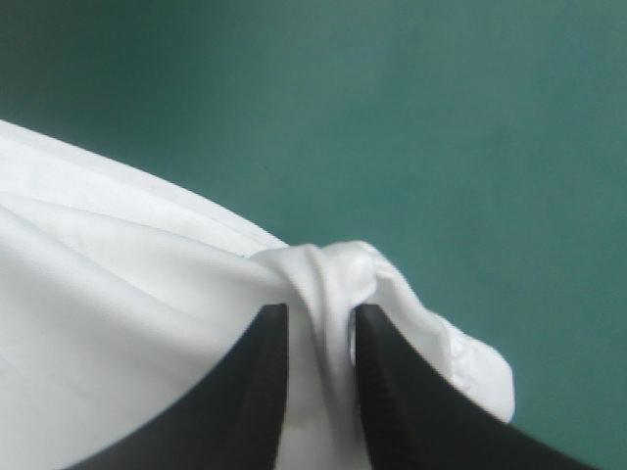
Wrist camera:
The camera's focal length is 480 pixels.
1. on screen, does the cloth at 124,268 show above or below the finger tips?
The cloth at 124,268 appears above the finger tips in the frame.
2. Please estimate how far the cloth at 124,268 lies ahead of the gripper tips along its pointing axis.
41 millimetres in the pointing direction.
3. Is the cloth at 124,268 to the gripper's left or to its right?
Going by the photo, left.
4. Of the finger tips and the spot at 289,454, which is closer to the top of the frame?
The finger tips are nearer the top of the frame than the spot at 289,454.
